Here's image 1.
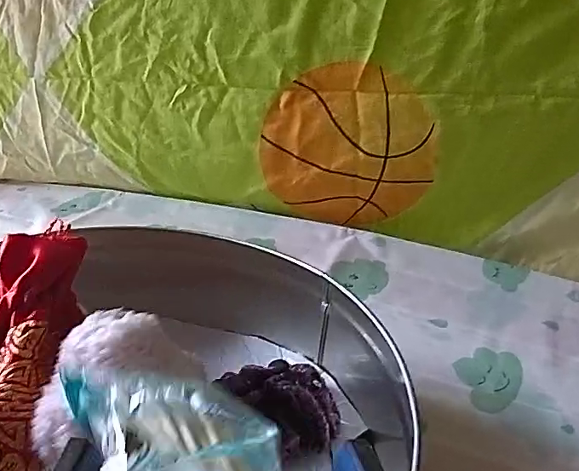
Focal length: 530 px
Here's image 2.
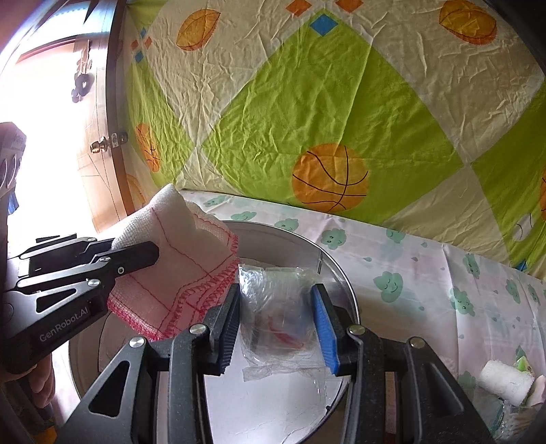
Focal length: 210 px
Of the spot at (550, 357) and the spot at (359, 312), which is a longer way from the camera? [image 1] the spot at (550, 357)
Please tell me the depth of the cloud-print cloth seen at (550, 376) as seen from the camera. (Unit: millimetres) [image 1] 286 millimeters
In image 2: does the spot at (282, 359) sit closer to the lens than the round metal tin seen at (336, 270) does yes
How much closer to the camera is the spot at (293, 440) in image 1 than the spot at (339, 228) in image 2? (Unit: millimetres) 178 millimeters
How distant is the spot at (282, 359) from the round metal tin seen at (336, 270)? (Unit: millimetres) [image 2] 107 millimeters
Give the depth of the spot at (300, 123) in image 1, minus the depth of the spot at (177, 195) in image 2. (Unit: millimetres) 263 millimeters
